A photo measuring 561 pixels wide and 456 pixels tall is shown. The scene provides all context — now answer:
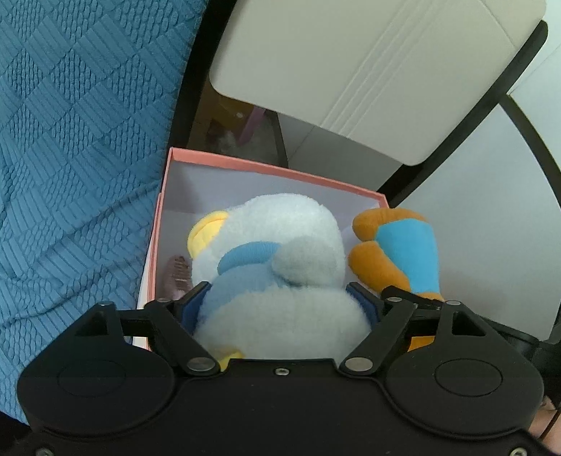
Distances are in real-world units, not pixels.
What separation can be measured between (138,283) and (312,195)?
0.251 m

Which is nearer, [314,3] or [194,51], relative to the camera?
[314,3]

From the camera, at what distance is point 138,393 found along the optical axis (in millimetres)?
47

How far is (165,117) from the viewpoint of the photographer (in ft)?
0.885

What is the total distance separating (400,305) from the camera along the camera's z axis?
0.093 metres

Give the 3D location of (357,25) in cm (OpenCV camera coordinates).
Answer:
(6.7, -17.7, 18.1)

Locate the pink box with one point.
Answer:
[268,170]

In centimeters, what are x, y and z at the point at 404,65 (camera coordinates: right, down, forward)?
(12.4, -16.2, 21.5)

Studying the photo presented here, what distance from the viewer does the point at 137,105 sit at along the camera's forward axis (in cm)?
25.0

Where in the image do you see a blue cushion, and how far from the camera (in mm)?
[77,137], 262 mm

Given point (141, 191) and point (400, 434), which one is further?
point (141, 191)

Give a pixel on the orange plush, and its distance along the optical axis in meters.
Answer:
(398,251), 0.182 meters

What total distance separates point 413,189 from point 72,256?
507 mm

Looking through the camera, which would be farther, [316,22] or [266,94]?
[266,94]

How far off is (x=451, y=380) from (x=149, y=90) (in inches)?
12.68

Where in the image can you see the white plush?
[279, 253]

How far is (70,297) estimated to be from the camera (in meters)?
0.237

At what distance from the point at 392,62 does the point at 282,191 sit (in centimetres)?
20.7

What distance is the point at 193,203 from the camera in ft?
1.123

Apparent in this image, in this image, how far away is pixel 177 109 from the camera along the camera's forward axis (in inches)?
9.67

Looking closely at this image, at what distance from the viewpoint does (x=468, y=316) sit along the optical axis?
7.5cm
